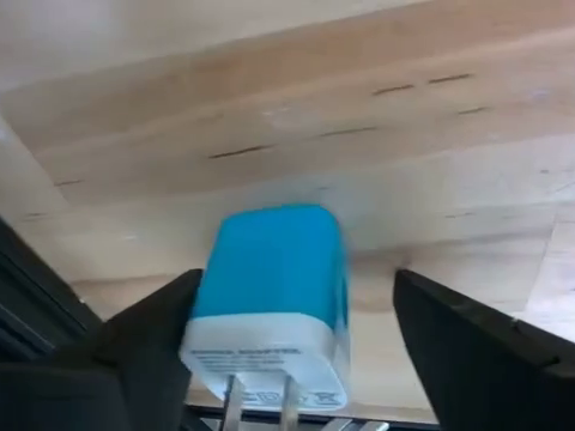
- In the actual world, the spot at [195, 341] is how far from the spot at [168, 321], in meters?
- Roughly 0.007 m
- From the camera's point of view, which is nearer: the spot at [403, 358] or the spot at [195, 341]?
- The spot at [195, 341]
- If I'm looking through this camera, how far away is the spot at [46, 244], in meters?
- Roughly 0.116 m
- Which one's further back, the spot at [25, 115] or the spot at [104, 328]?
- The spot at [25, 115]
- 0.2 m: is the spot at [68, 284] farther than that from the camera? Write 1 for yes and 0 for no.
- 0
